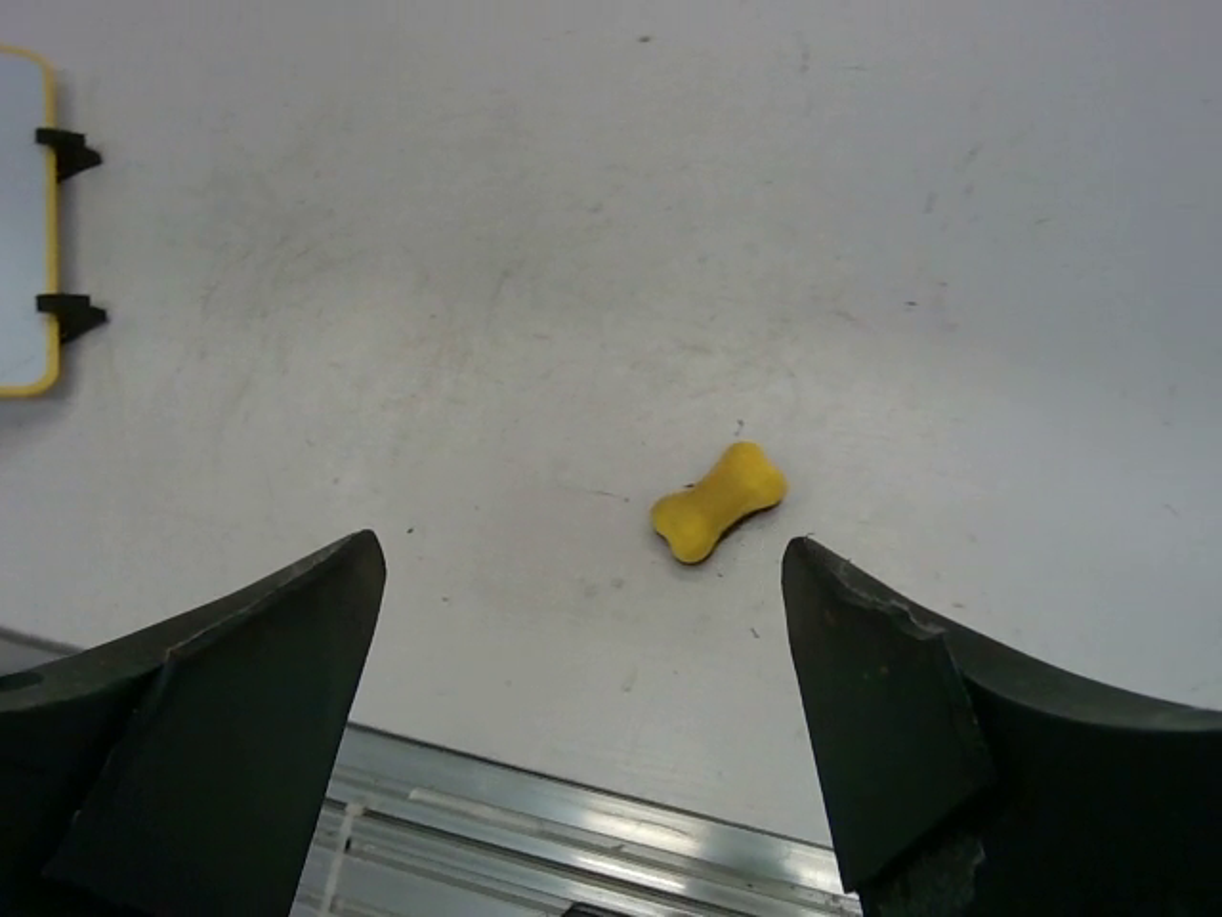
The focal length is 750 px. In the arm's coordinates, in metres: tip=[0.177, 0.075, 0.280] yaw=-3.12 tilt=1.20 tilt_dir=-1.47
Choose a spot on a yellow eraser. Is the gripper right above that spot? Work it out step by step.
Yellow eraser: at (745, 486)
Where the gripper would land: (693, 648)
Offset right in the picture: about 0.032 m
Offset up in the picture: about 0.084 m
Picture right, in the arm's axes = (cos(yaw), sin(yaw)) = (cos(-3.12), sin(-3.12)) = (-1.000, -0.022)
Picture up, in the arm's axes = (-sin(yaw), cos(yaw)) = (0.022, -1.000)
Move = offset right * picture right + offset up * picture up = 0.032 * (-1.000, -0.022) + 0.084 * (0.022, -1.000) = (-0.030, -0.085) m
New position = tip + move = (0.177, 0.075) + (-0.030, -0.085) = (0.147, -0.010) m
Distance to move = sqrt((-0.030)^2 + (-0.085)^2) = 0.090 m
Lined up (within 0.02 m)? 0.090 >= 0.02, so no
